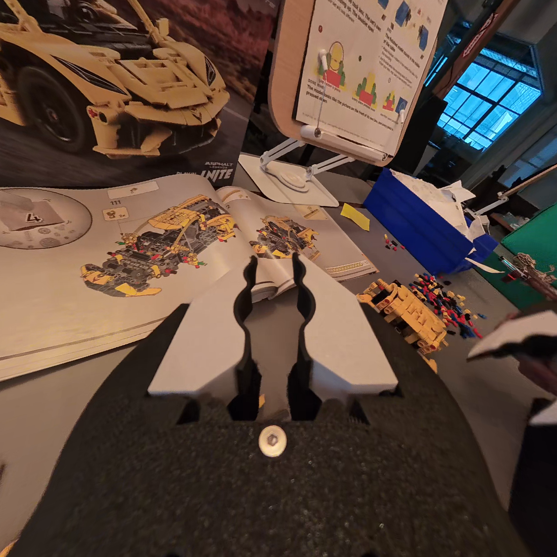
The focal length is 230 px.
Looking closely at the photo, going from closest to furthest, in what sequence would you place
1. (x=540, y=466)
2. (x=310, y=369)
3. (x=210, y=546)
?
(x=210, y=546) → (x=310, y=369) → (x=540, y=466)

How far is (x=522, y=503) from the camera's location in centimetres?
23.4

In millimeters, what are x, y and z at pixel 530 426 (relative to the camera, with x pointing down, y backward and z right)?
(207, -328, 354)

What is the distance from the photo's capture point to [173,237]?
9.84 inches

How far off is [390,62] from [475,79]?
7.033 meters

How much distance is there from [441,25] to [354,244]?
616.9cm

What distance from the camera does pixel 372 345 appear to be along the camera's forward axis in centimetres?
7.6

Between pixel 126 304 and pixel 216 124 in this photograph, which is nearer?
pixel 126 304

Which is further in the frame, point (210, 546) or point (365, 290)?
point (365, 290)

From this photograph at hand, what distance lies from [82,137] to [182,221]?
119 mm

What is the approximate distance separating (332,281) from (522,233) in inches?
60.88

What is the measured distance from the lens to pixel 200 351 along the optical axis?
7.4cm

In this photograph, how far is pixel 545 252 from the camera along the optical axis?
105.0cm

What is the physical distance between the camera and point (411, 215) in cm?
55.0

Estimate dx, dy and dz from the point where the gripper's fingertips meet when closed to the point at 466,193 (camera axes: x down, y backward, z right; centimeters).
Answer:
(-21.1, -47.0, 50.2)

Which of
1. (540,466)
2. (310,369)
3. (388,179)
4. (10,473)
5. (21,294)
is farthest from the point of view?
(388,179)

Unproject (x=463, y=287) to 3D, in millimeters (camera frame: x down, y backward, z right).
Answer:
(21, -574, 455)

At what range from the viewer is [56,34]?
0.180 m

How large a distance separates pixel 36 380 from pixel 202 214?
19.8 centimetres

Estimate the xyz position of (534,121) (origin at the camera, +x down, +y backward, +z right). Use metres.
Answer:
(-3.280, -4.879, 5.345)

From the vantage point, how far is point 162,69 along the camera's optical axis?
0.235 m

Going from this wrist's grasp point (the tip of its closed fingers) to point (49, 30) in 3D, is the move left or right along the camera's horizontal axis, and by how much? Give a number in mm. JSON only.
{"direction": "left", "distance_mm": 173}

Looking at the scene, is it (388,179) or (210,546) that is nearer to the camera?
(210,546)

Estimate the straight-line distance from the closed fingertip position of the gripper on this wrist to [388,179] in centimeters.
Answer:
55.8

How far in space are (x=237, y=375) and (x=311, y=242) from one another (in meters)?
0.351

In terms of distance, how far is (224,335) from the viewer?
0.079 m

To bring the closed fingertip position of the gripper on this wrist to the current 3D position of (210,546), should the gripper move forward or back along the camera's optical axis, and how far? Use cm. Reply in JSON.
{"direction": "back", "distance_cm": 11.5}
